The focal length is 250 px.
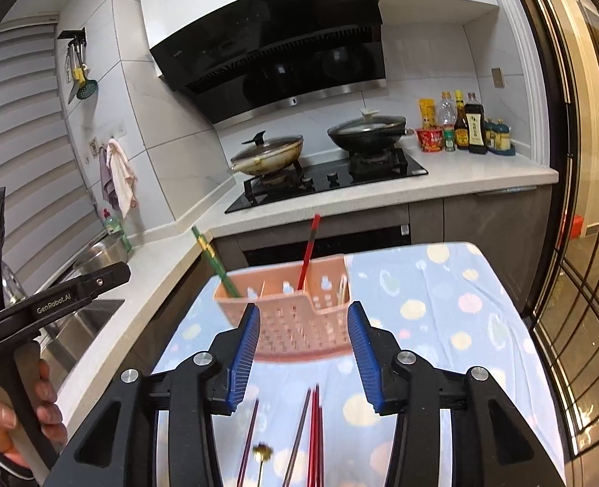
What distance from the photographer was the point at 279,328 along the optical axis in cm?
34.1

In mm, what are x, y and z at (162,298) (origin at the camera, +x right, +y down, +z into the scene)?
(-368, 147, 602)

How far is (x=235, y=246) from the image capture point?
903mm

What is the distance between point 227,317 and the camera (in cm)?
34.9

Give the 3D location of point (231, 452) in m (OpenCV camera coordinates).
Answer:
(-0.096, 0.288, 0.253)

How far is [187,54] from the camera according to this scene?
0.73m

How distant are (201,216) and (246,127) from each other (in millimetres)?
554

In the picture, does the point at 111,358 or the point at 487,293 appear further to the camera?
the point at 111,358

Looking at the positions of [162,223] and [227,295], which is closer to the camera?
[227,295]

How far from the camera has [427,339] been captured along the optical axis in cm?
33.9

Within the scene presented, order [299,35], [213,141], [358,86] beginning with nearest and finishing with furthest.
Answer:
[299,35]
[358,86]
[213,141]

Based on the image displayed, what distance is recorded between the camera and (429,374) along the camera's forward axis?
64 mm

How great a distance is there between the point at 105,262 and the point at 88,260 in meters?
0.07

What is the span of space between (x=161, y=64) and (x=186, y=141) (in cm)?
38.9

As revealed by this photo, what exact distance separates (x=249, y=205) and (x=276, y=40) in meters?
0.66

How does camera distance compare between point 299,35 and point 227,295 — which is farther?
point 299,35

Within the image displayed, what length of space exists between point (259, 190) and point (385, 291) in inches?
29.10

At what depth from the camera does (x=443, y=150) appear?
97.0 centimetres

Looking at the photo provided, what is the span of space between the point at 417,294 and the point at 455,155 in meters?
0.79

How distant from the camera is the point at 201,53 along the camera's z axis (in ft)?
2.42

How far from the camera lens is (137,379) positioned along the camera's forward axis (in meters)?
0.06

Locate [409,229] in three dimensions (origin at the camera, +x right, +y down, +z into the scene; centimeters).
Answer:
(35.7, -4.6, 77.3)

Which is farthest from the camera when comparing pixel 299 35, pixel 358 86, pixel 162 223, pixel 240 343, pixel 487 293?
pixel 358 86
